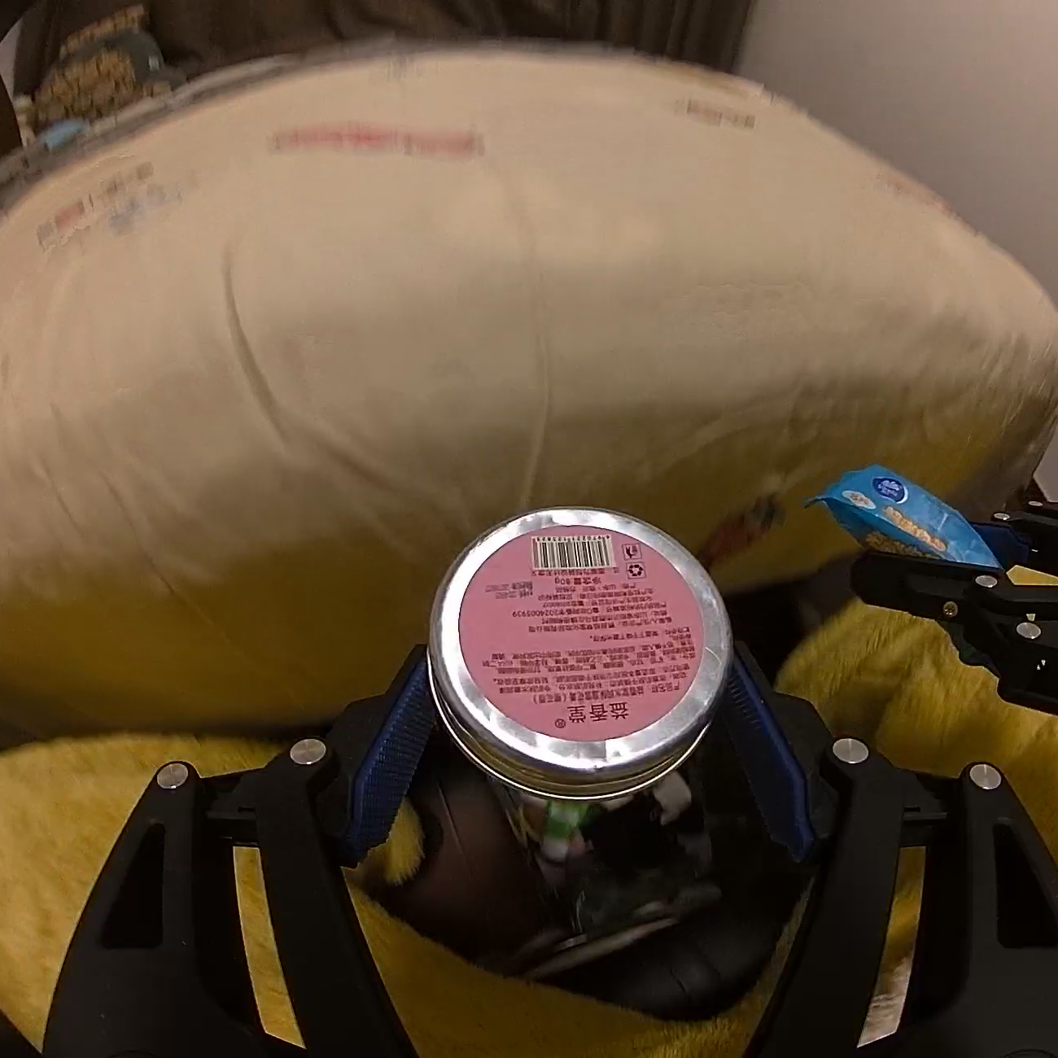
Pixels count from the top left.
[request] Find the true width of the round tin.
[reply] 0.063 m
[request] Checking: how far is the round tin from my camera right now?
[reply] 0.099 m
